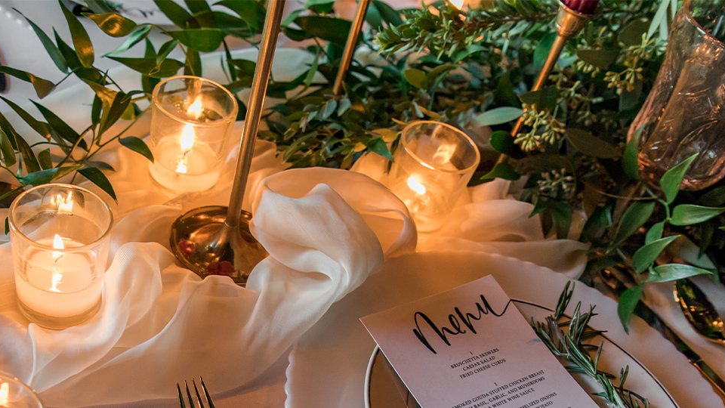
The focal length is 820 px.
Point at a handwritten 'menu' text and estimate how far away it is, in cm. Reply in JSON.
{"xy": [455, 322], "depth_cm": 49.8}
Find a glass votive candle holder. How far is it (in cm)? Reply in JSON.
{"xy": [59, 253], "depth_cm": 45.6}
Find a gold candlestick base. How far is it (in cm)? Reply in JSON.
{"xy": [215, 244], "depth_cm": 54.6}
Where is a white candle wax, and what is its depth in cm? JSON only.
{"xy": [59, 281], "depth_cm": 45.7}
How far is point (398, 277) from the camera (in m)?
0.527
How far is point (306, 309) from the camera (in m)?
0.483
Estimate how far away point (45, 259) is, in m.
0.454
